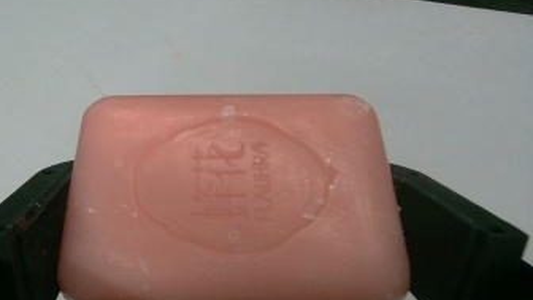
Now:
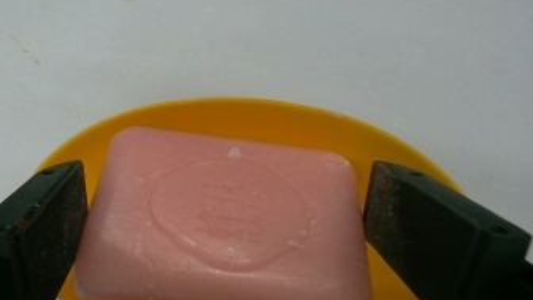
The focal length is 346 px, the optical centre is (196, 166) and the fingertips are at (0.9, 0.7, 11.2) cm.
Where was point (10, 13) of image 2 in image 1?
[87, 58]
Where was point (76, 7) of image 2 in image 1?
[137, 57]
